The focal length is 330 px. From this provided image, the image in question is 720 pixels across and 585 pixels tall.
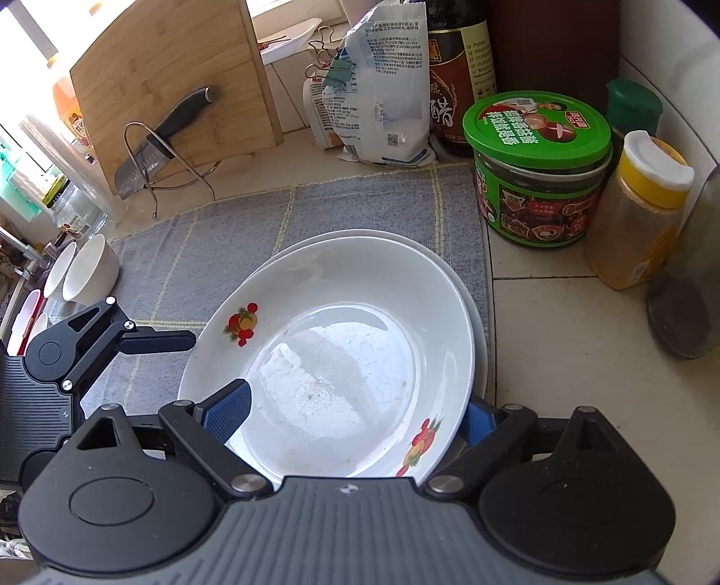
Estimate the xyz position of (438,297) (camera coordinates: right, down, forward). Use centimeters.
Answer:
(4.1, -0.4, 15.0)

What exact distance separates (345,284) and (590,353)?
0.158 meters

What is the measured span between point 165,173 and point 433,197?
342 mm

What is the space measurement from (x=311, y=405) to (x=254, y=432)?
35 mm

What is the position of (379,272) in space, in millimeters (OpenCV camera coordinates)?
(16, -18, 175)

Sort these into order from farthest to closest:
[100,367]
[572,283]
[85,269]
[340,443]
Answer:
1. [85,269]
2. [572,283]
3. [100,367]
4. [340,443]

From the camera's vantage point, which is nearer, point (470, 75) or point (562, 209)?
point (562, 209)

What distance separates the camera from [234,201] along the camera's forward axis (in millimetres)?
367

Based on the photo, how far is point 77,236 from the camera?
0.511 m

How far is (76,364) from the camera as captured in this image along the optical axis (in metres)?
0.156

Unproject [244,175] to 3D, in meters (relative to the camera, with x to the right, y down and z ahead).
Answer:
(-0.134, -0.169, 0.393)

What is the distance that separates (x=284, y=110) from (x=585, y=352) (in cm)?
42.7

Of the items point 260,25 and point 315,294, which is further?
point 260,25

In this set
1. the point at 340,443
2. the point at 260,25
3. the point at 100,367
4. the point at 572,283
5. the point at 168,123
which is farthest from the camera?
the point at 260,25

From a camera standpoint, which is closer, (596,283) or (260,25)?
(596,283)

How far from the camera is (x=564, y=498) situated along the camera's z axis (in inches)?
1.78

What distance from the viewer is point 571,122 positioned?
0.507ft

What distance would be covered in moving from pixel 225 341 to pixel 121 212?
0.491 meters

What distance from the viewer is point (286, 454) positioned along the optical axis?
151 mm

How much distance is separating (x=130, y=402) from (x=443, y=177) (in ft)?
1.215

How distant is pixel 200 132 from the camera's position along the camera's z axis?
31.1 cm

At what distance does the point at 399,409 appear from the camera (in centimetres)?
14.3

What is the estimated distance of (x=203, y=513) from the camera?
0.151ft
